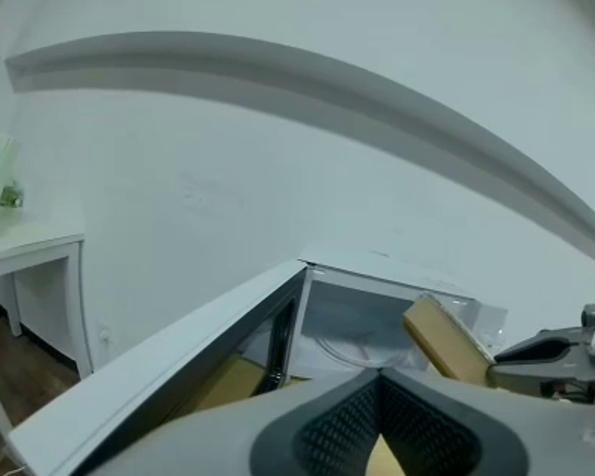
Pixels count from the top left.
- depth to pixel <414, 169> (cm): 69
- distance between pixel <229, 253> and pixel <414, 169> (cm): 69
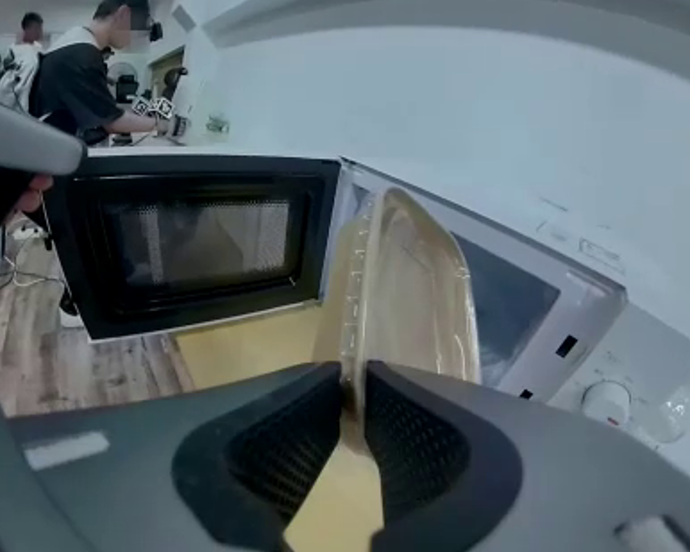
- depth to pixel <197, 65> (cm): 158
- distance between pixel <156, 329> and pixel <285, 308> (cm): 19
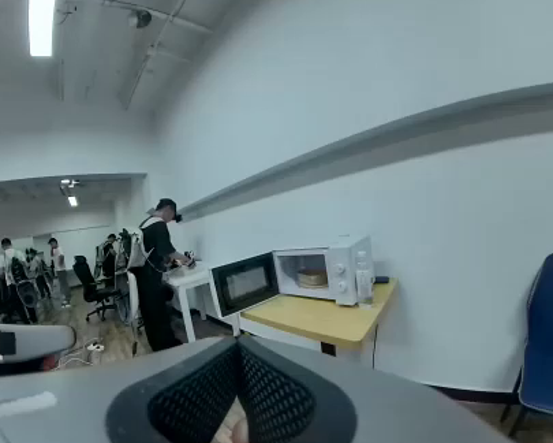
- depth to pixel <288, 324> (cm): 75
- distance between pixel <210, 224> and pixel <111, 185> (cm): 458
